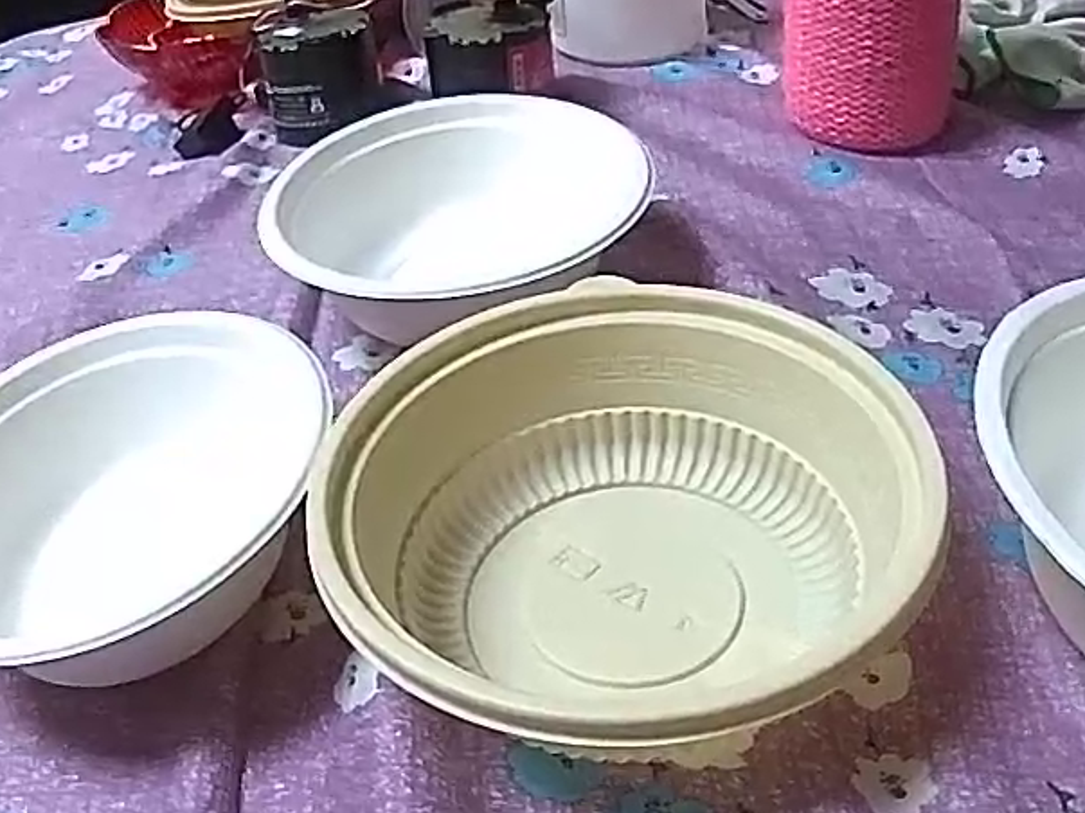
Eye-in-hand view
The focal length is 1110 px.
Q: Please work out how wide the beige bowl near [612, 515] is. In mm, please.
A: 138
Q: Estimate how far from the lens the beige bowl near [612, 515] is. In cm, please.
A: 29.5
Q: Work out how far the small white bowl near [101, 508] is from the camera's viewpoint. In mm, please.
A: 298
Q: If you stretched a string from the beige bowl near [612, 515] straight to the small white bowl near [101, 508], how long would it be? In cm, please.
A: 14.7
